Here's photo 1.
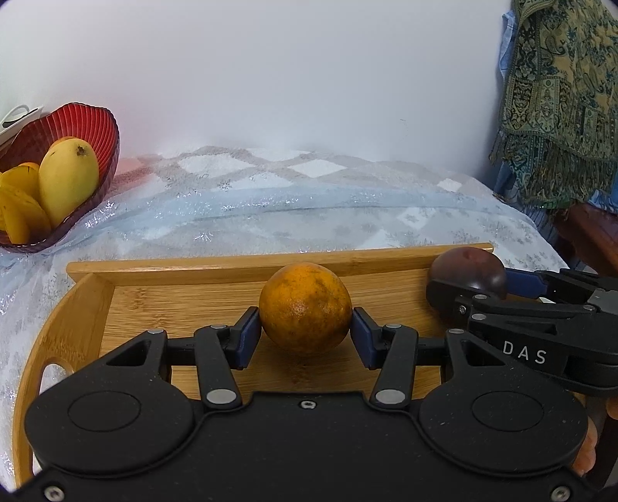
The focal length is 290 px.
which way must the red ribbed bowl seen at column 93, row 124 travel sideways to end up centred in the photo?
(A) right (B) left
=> (A)
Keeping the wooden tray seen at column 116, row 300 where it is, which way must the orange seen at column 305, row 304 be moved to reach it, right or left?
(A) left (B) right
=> (A)
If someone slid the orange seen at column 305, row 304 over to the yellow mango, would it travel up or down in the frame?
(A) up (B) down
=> (A)
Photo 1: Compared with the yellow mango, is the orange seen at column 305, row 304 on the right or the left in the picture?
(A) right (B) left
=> (A)
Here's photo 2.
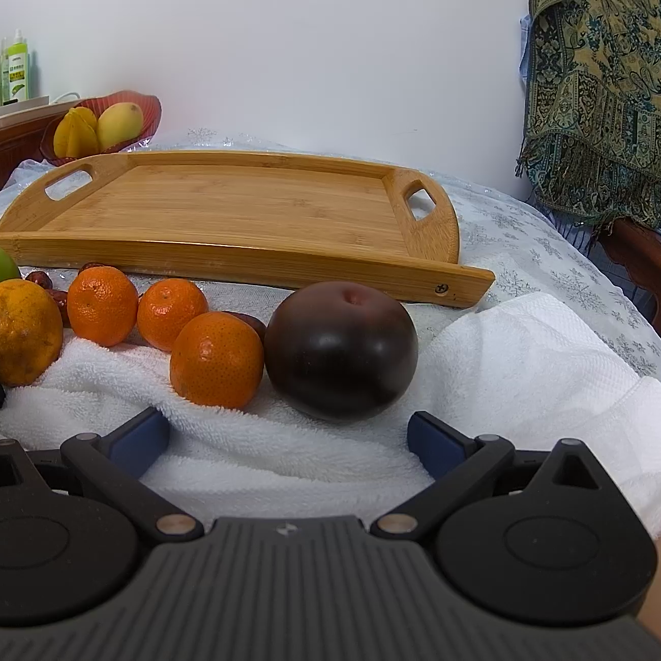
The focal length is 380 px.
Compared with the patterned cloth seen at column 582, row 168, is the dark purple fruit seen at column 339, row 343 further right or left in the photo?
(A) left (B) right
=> (A)
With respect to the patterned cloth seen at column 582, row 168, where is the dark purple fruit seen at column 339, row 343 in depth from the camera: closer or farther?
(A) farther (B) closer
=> (B)
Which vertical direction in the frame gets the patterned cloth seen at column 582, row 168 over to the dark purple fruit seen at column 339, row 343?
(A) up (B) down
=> (B)
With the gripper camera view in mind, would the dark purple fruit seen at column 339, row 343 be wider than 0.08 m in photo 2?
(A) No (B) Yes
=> (A)
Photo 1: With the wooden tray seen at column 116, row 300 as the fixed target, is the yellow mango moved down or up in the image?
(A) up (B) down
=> (B)
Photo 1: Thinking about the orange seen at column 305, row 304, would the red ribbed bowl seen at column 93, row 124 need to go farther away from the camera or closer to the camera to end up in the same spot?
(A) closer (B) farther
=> (A)
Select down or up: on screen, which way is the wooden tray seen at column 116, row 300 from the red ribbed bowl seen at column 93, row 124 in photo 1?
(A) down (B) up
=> (A)
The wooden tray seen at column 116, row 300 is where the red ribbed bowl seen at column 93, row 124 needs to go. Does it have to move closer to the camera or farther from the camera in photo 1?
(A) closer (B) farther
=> (A)
